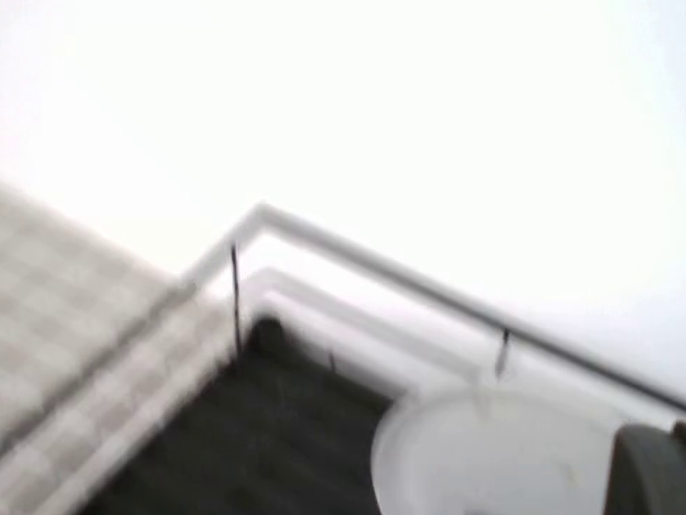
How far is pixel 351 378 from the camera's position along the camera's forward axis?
0.703 m

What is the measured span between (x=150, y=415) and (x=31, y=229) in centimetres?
27.4

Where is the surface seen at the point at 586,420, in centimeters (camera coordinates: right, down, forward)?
(16.4, 11.0, 58.3)

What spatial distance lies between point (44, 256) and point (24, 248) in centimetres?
2.4

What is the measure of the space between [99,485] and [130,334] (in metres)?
0.158

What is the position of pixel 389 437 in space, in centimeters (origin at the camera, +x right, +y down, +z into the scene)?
(3.2, 12.3, 58.4)

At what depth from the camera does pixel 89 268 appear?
0.802 metres

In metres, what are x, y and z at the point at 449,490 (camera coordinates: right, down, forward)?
(0.071, 0.156, 0.578)

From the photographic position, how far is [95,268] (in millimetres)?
802

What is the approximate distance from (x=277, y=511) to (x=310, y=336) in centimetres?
15.0

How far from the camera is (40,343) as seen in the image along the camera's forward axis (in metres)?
0.720

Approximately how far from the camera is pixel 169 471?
618 mm

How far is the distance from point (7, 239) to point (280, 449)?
367mm

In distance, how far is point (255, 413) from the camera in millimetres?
671

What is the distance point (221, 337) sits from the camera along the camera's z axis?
743 millimetres

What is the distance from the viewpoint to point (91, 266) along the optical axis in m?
0.803

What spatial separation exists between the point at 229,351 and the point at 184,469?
0.129 m

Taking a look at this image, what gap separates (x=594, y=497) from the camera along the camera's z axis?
1.844 ft
